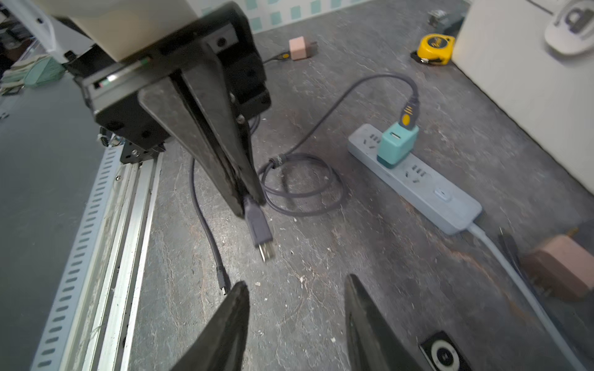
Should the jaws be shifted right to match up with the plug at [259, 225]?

no

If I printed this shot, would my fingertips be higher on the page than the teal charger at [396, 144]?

no

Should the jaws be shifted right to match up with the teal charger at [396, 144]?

yes

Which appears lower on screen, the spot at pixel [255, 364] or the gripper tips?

the spot at pixel [255, 364]

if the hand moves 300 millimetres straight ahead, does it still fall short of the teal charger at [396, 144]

no

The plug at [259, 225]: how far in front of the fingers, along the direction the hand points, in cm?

2.0 centimetres

